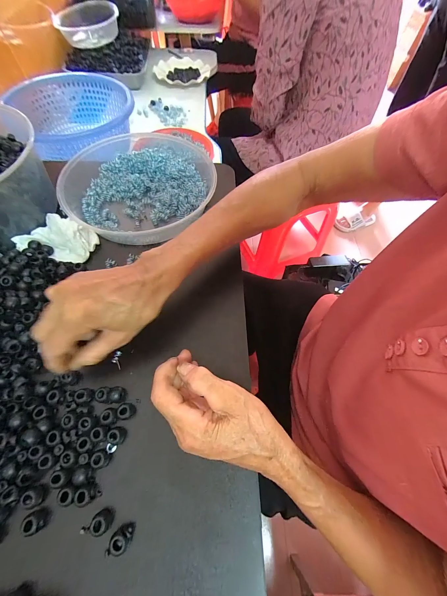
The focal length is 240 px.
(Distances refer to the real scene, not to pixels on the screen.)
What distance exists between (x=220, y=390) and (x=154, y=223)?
0.899 feet

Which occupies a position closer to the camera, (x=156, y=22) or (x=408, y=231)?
(x=408, y=231)

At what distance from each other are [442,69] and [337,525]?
147.6 cm

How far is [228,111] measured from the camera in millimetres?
922

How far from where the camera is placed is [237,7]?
102.0 centimetres

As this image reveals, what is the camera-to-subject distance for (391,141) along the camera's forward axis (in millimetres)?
199

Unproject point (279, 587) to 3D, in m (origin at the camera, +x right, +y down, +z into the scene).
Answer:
(0.185, 0.958, 0.781)

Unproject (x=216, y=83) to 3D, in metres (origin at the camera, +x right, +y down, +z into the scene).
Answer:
(-0.038, -1.099, 1.206)

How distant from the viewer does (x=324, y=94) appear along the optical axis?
1.889ft

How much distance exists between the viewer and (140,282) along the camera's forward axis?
22.2cm

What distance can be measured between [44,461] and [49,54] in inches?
47.22

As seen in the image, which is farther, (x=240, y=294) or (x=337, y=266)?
(x=337, y=266)

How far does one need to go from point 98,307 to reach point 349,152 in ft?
0.913

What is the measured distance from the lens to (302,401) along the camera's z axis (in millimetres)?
369

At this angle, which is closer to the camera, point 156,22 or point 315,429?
point 315,429

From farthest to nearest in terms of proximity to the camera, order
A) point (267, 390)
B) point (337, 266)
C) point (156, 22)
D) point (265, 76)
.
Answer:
point (156, 22) → point (337, 266) → point (265, 76) → point (267, 390)

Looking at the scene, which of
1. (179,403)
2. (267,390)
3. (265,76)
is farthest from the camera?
(265,76)

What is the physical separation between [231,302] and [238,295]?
15mm

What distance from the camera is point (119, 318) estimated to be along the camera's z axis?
0.688ft

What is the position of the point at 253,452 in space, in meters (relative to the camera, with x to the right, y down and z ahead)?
(0.024, 0.120, 0.183)

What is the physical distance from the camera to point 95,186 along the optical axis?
39.4 cm

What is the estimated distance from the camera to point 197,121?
2.311 feet

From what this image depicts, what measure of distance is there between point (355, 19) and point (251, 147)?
33.6 cm
